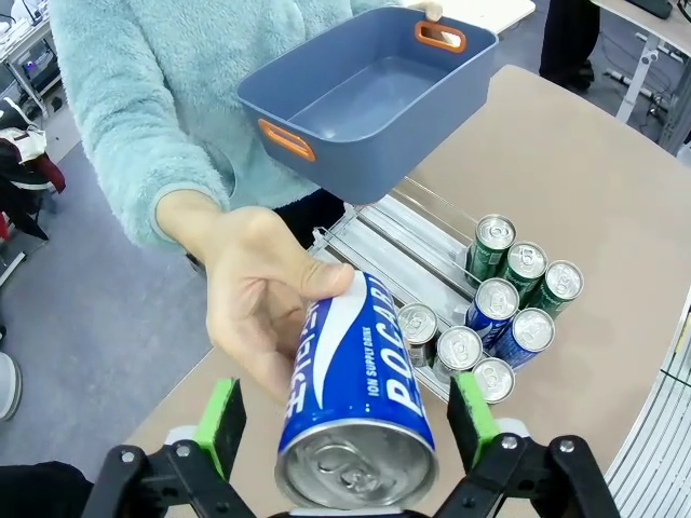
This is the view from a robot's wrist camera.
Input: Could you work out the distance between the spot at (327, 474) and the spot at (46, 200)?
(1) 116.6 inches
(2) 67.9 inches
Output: 1
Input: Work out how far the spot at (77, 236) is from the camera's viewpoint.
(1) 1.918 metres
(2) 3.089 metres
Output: 1
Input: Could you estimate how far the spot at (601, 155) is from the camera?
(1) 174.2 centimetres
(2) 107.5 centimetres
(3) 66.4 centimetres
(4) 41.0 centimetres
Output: 3
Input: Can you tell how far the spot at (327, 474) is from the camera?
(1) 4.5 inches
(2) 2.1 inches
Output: 1
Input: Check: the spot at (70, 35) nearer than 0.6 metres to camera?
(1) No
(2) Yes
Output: 2
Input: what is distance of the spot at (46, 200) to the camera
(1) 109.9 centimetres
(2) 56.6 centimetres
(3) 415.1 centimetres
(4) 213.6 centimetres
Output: 4
